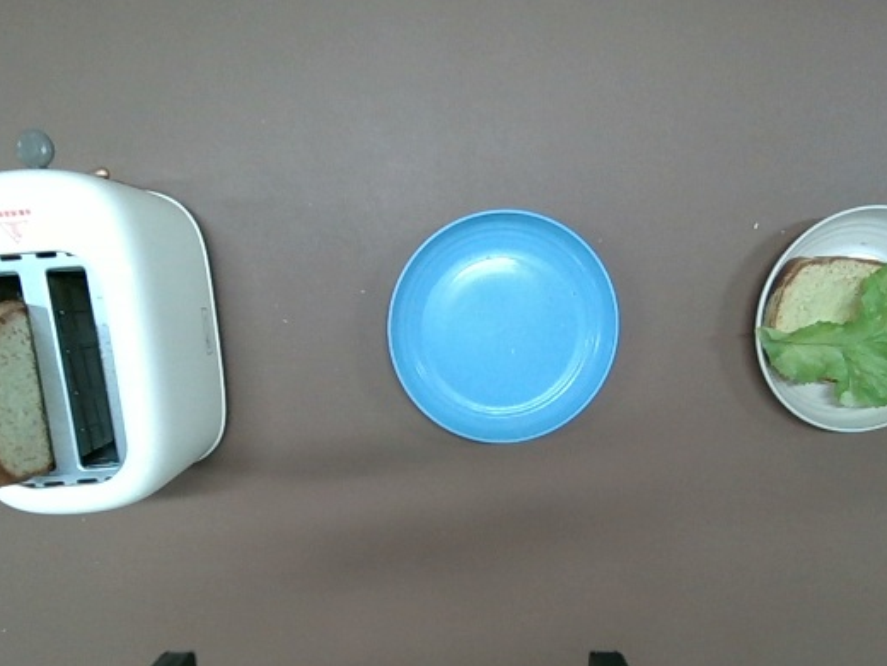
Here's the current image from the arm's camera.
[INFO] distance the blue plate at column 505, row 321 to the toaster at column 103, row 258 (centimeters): 32.0
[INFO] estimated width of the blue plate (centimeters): 19.9
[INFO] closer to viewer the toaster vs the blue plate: toaster
